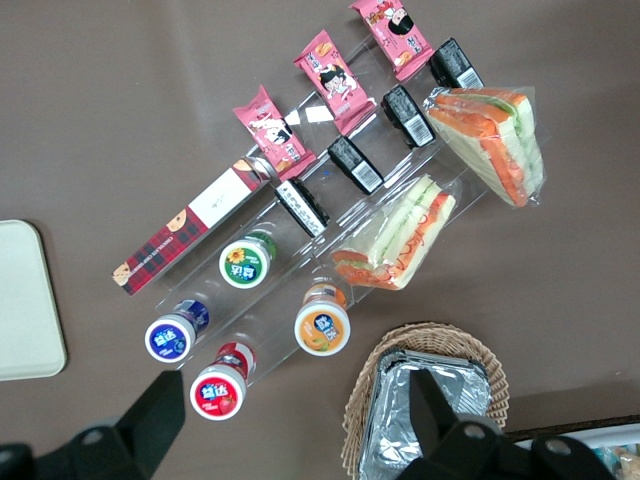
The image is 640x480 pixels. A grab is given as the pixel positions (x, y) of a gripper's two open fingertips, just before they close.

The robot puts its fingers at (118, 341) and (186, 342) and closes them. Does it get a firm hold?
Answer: No

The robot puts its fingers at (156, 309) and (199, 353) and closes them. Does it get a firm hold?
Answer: Yes

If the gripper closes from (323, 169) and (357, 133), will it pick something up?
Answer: Yes

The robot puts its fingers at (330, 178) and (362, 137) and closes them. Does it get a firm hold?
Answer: Yes

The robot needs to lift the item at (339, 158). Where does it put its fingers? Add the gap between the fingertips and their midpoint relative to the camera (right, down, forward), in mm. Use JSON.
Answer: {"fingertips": [[339, 182], [371, 151]], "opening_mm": 53, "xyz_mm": [37, -89, 468]}

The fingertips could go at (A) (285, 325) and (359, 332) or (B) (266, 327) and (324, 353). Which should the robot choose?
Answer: A

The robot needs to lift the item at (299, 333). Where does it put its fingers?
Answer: [[288, 315], [358, 323]]

